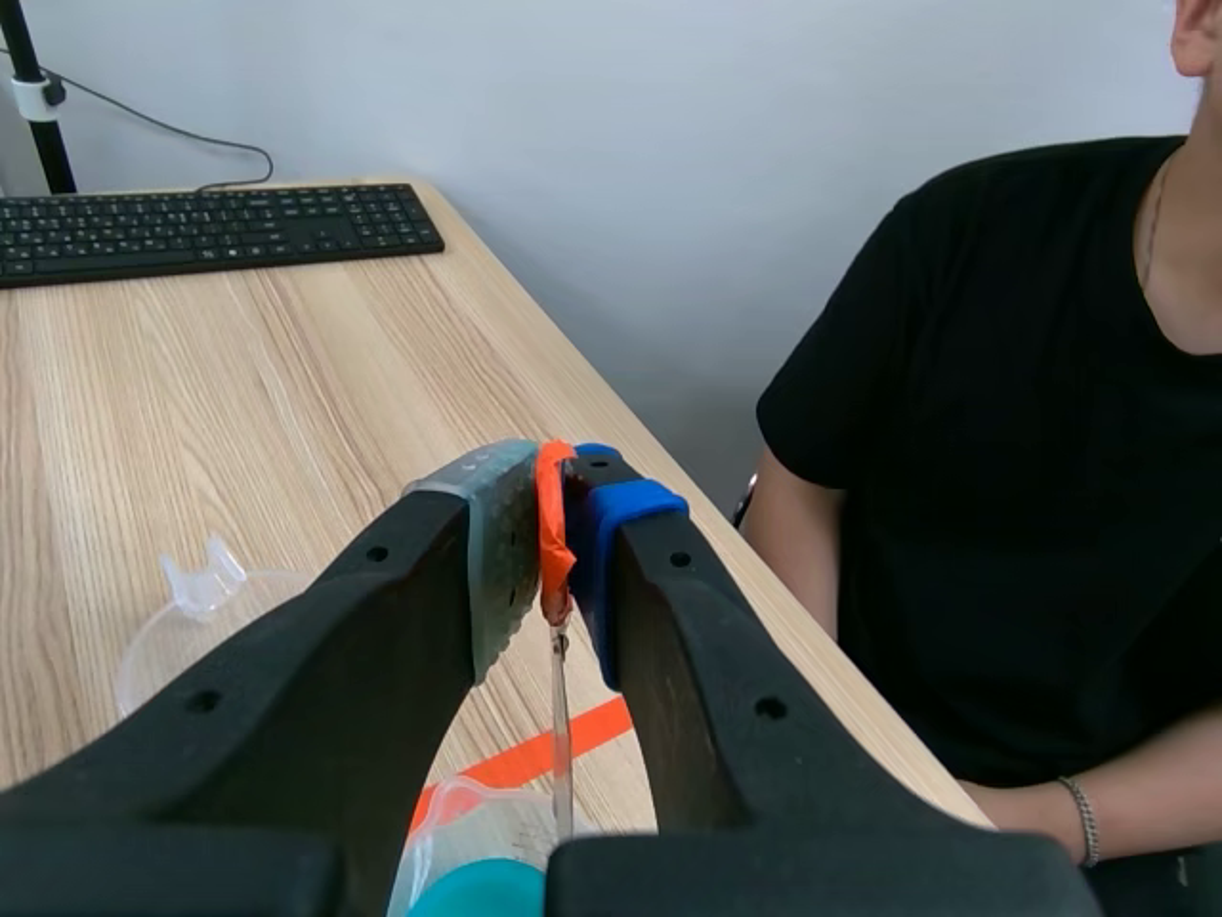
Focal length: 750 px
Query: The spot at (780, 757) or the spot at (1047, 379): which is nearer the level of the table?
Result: spot at (1047, 379)
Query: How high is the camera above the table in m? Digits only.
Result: 0.388
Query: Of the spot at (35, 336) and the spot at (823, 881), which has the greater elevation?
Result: spot at (823, 881)
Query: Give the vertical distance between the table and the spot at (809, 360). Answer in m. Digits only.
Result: 0.065
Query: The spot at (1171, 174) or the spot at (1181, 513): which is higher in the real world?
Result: spot at (1171, 174)
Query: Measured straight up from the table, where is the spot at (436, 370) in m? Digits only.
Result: 0.000
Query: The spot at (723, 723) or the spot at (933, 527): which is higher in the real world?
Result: spot at (723, 723)
